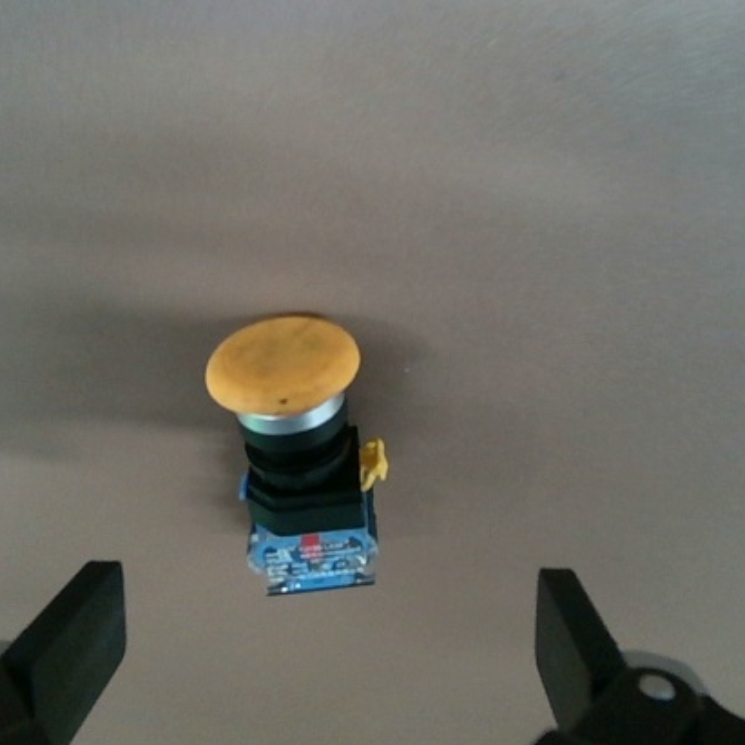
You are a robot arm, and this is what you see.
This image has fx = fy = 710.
(1) Going 3 centimeters along the direction the fingers point: short of the button at <301, 452> still? (yes/no)
Solution: no
(2) Find the left/right offset of the button at <301, 452> relative to the tips of the gripper. Answer in centimetres.
Solution: left 0.8
(3) Along the gripper's own up/down axis, how far is the button at <301, 452> from the gripper's pointing line (centimetres)?
Solution: up 3.3
